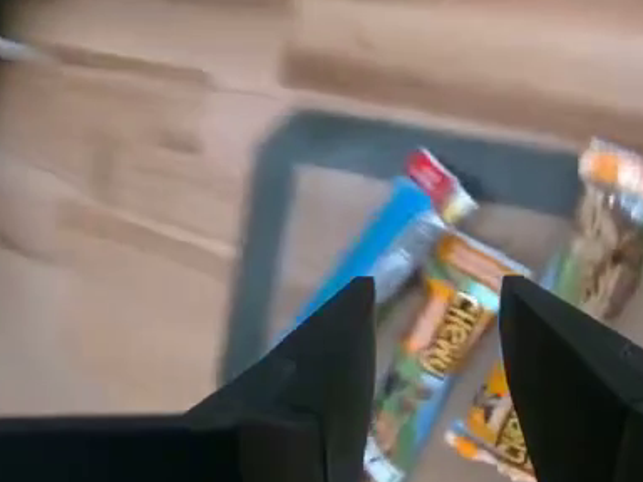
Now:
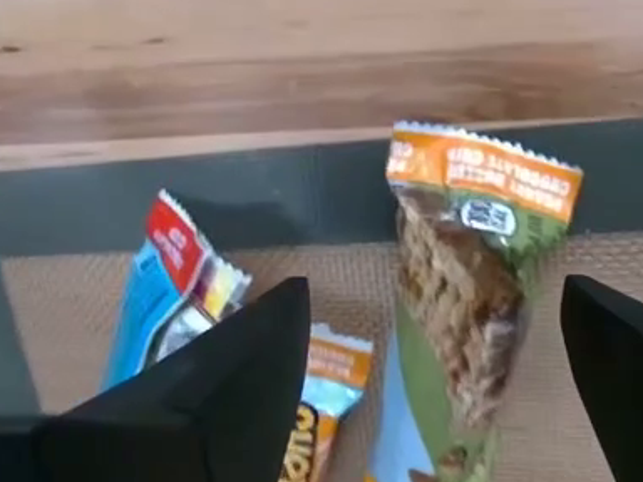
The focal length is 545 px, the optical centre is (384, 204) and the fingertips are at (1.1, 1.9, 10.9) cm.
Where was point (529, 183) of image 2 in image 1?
out of view
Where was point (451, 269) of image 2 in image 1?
[605, 226]
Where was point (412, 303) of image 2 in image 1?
[577, 239]
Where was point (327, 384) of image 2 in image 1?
[489, 291]
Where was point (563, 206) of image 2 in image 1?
out of view
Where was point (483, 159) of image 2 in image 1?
[640, 175]
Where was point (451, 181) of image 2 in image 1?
[618, 182]
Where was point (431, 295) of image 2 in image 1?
[589, 237]
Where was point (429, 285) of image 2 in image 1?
[590, 231]
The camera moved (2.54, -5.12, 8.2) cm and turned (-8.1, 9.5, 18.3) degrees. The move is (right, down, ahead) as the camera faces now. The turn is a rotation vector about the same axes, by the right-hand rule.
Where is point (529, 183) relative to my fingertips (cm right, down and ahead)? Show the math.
Match in image 1: out of view, so can't triangulate
Depth by eye ≈ 11.3 cm
Right of the camera = (x - centre x) * depth / focal length = (529 - 384) * 11.3 / 545 = 3.0 cm
Down from the camera = (y - centre y) * depth / focal length = (183 - 204) * 11.3 / 545 = -0.4 cm
From the fingertips = (right, down, depth) - fingertips = (3.0, -0.4, 11.3) - (1.1, 1.9, 10.9) = (1.9, -2.3, 0.4) cm
Would the fingertips close on that exact spot? no
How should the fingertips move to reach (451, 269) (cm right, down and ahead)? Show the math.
Match in image 1: (605, 226)
Lens distortion: small
Corrected for the turn = (605, 226) rotated by (8.1, -9.5, -18.3) degrees = (493, 97)
Shift in y = 97 - 269 = -172 px
Pixels from centre = 97 - 204 = -107 px
Depth = (focal length * move down - pixels from centre * move ahead) / shift = (545 * (-5.12) - (-107) * 8.2) / (-172) = (-2790.4 - (-877.4)) / (-172) = -1913 / (-172) = 11.1 cm
Right of the camera = (x - centre x) * depth / focal length = (451 - 384) * 11.1 / 545 = 1.4 cm
Down from the camera = (y - centre y) * depth / focal length = (269 - 204) * 11.1 / 545 = 1.3 cm
From the fingertips = (right, down, depth) - fingertips = (1.4, 1.3, 11.1) - (1.1, 1.9, 10.9) = (0.3, -0.6, 0.2) cm
Would the fingertips close on that exact spot? yes
